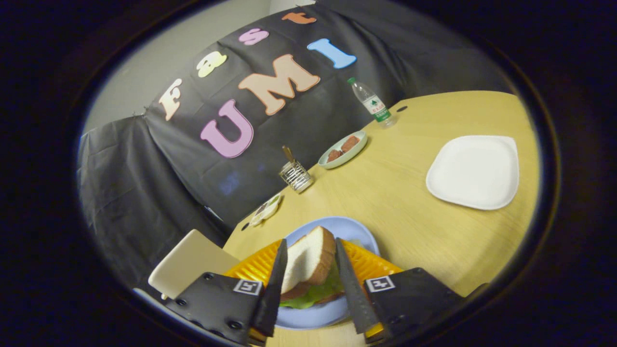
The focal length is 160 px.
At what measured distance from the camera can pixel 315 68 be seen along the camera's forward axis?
670mm

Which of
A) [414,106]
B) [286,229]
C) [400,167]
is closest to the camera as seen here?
[400,167]

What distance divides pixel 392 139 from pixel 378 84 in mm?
573

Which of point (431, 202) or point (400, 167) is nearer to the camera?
point (431, 202)

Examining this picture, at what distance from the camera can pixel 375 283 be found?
60 mm

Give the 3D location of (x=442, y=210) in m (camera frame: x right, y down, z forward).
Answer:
(0.150, 0.041, 0.134)

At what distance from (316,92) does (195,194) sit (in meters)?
1.054

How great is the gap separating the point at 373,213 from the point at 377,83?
853 mm

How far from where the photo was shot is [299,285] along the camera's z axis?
97mm

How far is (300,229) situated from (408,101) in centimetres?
83.3

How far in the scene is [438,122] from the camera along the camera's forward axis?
0.896 feet

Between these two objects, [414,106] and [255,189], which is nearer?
[414,106]

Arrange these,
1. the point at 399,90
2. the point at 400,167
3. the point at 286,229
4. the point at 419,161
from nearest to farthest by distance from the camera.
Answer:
the point at 419,161 < the point at 400,167 < the point at 286,229 < the point at 399,90

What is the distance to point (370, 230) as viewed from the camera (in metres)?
0.194

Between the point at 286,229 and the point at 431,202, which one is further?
the point at 286,229

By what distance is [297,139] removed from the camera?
82.5 cm

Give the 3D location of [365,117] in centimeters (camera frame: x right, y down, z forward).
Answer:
(28.8, -39.4, 77.7)

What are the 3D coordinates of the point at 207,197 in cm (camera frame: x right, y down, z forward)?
(-70.4, 13.9, 88.4)

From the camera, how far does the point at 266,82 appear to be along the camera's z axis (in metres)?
0.695

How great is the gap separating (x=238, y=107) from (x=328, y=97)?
1.667 feet

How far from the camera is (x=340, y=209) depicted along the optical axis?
28.8cm

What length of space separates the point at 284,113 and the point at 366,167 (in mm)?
618

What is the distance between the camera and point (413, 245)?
129 millimetres
